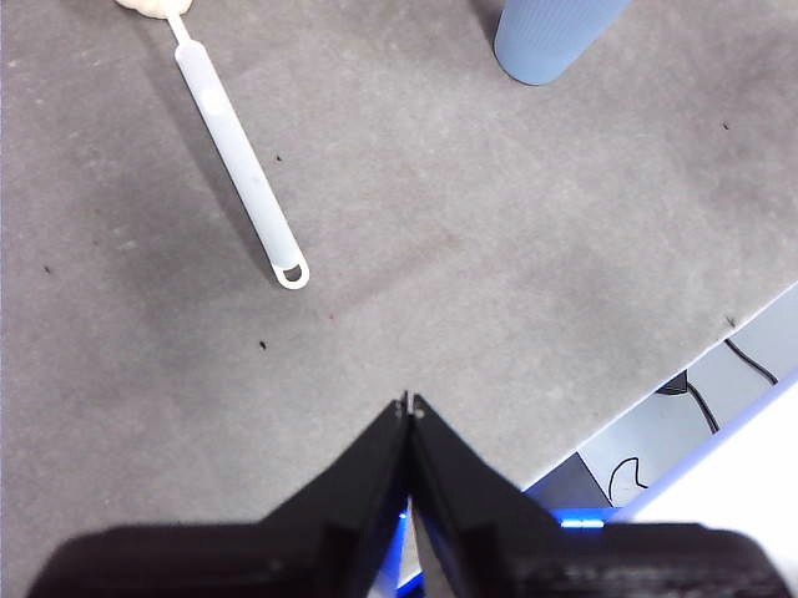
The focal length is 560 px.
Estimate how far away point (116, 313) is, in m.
0.317
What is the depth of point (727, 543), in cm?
5.5
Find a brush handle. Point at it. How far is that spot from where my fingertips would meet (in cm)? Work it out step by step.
Where the fingertips would meet: at (412, 435), depth ≈ 12.3 cm
Brush handle: at (269, 223), depth ≈ 34.1 cm
Ahead = object depth - fingertip depth = 34.1 - 12.3 = 21.8 cm
Right of the fingertips ≈ -8.4 cm
Down from the fingertips ≈ -7.6 cm
Straight-line distance = √(ahead² + right² + down²) = √(21.8² + (-8.4)² + (-7.6)²) = 24.6 cm
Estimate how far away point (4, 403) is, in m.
0.294
